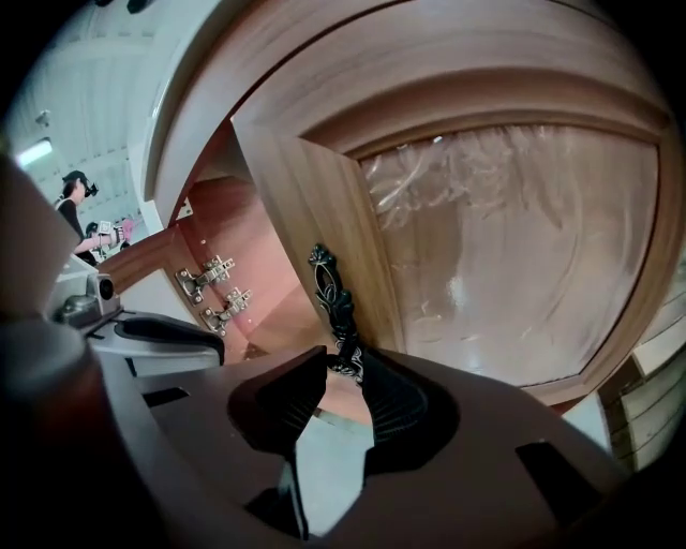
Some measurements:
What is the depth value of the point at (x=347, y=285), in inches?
3.4 inches

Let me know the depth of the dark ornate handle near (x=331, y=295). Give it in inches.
3.6 inches

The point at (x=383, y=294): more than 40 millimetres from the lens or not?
yes

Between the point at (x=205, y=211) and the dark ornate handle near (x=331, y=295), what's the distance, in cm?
32.8 centimetres

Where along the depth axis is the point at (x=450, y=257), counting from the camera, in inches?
2.4 inches

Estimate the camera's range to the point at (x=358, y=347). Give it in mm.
101 millimetres

